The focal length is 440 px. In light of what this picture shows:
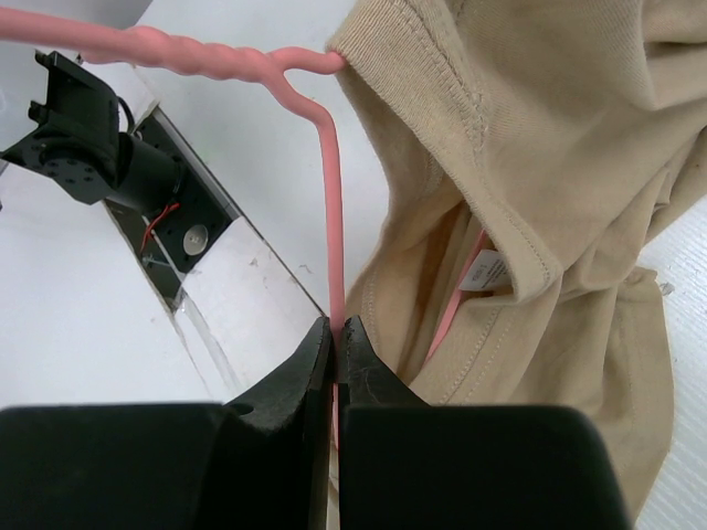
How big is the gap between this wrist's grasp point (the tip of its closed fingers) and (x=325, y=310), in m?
0.192

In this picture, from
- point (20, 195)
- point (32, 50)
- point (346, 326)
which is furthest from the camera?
point (20, 195)

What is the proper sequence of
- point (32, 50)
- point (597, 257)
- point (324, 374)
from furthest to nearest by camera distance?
point (32, 50), point (597, 257), point (324, 374)

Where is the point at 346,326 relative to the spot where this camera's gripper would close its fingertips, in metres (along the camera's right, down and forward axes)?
(0.002, -0.002, -0.019)

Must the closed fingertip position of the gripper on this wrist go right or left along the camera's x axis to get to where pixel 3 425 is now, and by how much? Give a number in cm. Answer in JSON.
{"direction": "left", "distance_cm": 2.1}

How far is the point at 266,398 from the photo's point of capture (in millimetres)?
80

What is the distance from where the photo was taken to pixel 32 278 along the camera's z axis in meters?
0.547

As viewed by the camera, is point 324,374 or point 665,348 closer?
point 324,374

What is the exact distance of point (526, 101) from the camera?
162 millimetres

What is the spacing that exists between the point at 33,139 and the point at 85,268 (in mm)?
231

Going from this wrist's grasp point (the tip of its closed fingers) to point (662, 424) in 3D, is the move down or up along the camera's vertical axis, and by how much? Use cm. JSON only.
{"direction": "down", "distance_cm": 6.2}

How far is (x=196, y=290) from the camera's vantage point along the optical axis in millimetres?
409

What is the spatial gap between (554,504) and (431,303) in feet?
0.665

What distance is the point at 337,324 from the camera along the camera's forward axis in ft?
0.431

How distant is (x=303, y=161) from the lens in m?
0.383

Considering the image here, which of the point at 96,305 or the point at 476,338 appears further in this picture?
the point at 96,305

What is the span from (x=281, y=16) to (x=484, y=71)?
0.364 metres

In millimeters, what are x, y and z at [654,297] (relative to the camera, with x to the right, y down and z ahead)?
(165, 16, 238)

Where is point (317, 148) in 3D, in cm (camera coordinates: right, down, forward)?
(-3.3, -10.4, 38.0)

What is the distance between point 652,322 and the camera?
237mm

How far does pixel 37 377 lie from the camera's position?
49.8cm

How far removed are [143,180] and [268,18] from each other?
0.700 feet

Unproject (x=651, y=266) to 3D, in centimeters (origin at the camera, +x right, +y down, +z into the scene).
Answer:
(17.0, -0.1, 24.8)

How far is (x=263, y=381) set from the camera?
0.091 metres

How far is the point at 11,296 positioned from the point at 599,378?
0.666 m

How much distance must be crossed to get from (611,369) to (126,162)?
39.7 cm

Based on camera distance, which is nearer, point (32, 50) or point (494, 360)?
point (494, 360)
